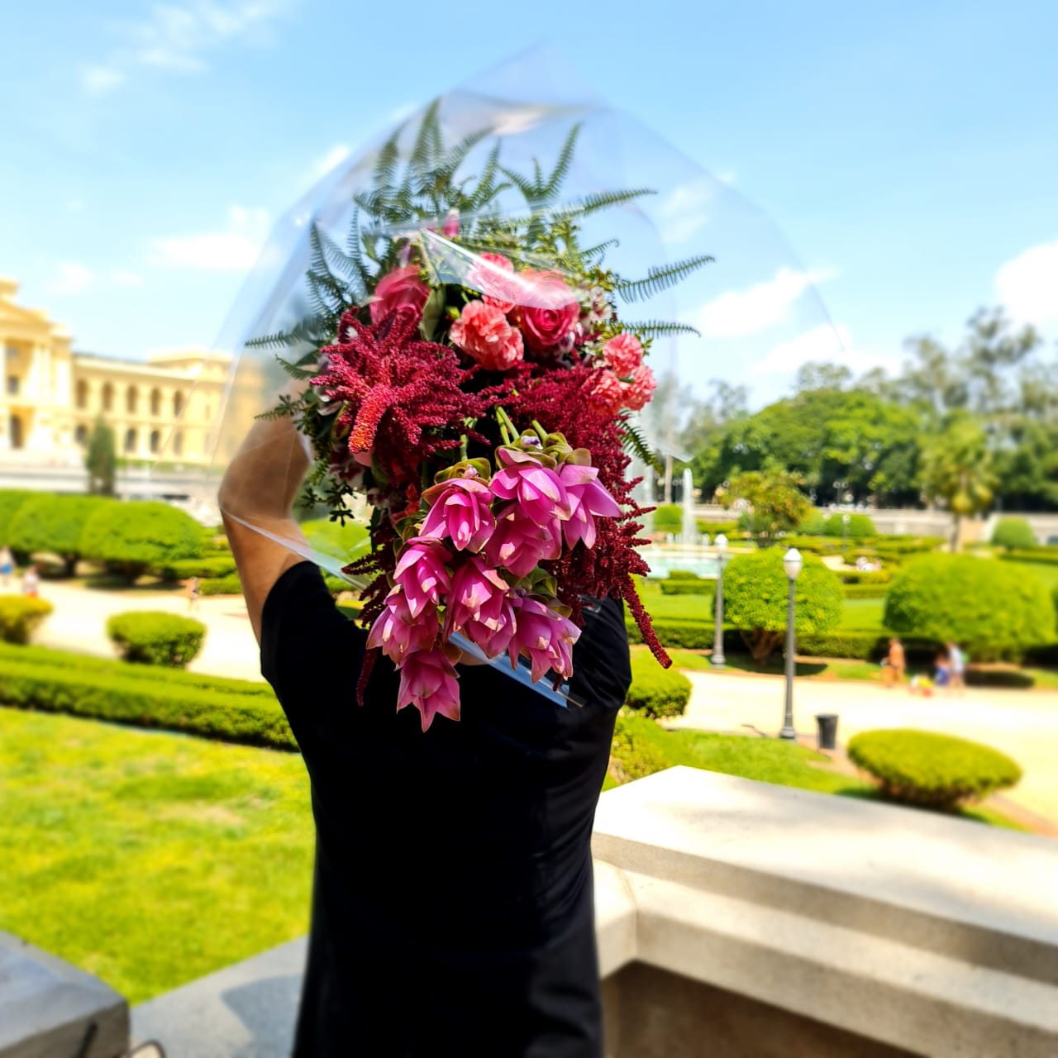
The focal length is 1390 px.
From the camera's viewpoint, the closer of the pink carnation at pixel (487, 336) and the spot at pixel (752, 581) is the pink carnation at pixel (487, 336).
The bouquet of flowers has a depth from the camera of 4.5 ft.
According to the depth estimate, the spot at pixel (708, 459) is 5.2 ft from the camera.
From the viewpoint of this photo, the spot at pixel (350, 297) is 5.0 ft away.
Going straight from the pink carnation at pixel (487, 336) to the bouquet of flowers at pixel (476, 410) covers 0.3 ft.
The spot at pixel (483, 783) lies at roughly 5.0 ft from the camera.
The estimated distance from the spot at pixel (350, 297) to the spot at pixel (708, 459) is 1.4 ft.
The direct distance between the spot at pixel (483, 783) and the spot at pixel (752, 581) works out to 1.4 ft.
